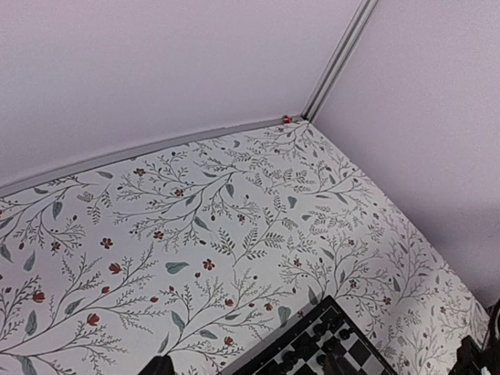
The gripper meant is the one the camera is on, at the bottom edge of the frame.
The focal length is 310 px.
Prompt: How far would the fingers have to move in a straight line to touch the floral table cloth seen at <182, 250> (centimeters)? Reply in plain English.
Response: The floral table cloth seen at <182, 250> is located 33.8 cm from the end effector's fingertips.

